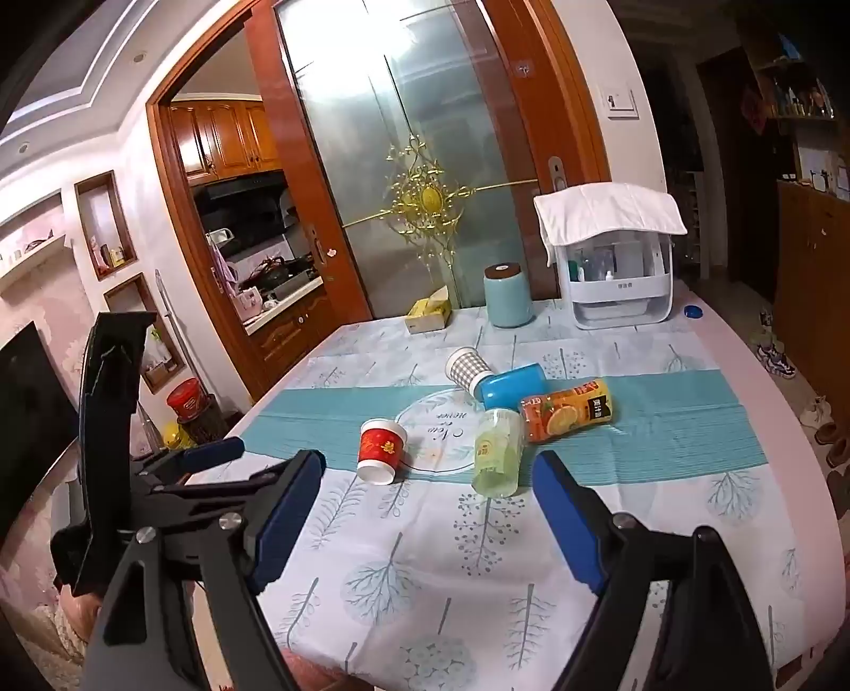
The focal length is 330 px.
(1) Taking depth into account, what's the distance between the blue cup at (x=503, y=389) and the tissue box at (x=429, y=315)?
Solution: 405 millimeters
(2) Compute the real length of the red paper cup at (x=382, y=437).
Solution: 96 millimeters
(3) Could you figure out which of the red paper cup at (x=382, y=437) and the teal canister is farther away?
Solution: the teal canister
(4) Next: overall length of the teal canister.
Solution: 151 millimeters
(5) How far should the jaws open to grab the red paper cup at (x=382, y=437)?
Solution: 59 millimeters
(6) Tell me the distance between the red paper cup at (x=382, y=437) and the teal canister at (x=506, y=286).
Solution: 447 millimeters
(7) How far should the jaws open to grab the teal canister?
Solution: 104 millimeters
